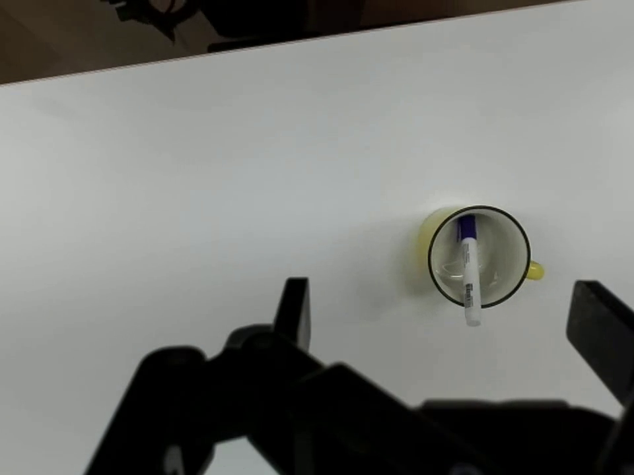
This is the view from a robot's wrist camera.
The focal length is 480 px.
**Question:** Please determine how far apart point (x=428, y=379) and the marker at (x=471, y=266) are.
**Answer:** 16.4 centimetres

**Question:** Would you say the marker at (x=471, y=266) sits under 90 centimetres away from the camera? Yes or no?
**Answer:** yes

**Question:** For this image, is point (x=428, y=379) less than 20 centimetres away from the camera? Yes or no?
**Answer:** no

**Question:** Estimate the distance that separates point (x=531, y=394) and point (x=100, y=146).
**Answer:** 54.6 centimetres

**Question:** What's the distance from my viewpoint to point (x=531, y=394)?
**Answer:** 54.6 centimetres

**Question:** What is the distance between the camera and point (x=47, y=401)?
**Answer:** 55.0 centimetres

